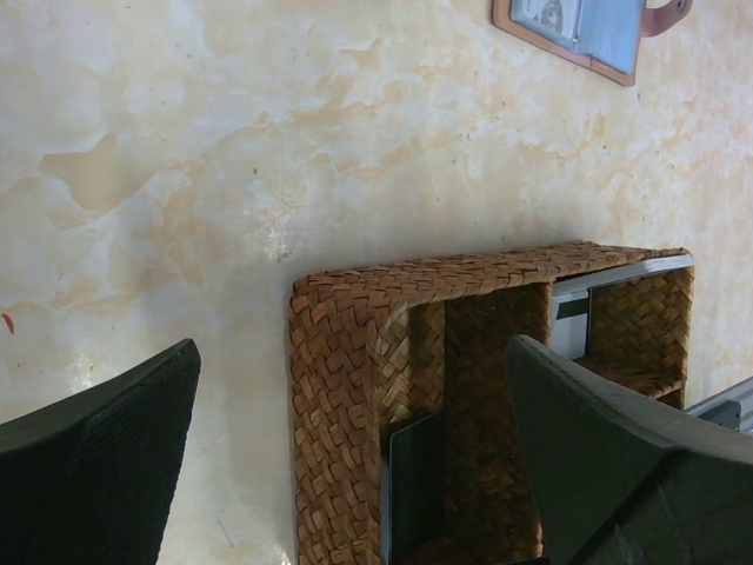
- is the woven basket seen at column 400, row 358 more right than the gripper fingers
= yep
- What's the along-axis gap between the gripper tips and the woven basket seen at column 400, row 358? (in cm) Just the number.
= 8.4
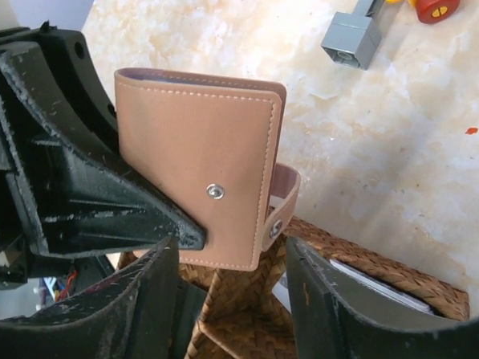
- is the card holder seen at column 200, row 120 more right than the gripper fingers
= nope
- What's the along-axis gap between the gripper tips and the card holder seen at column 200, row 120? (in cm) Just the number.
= 4.0
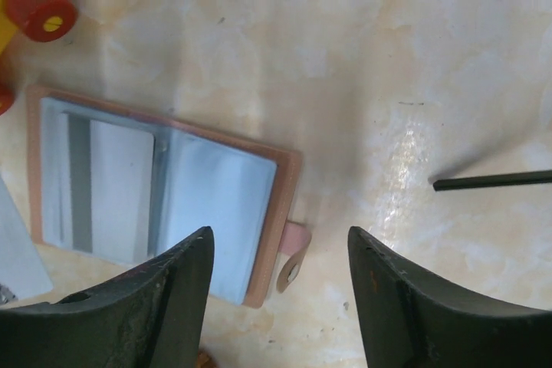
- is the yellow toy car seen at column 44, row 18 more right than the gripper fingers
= nope
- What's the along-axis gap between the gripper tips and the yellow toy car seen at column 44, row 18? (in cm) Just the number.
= 8.2
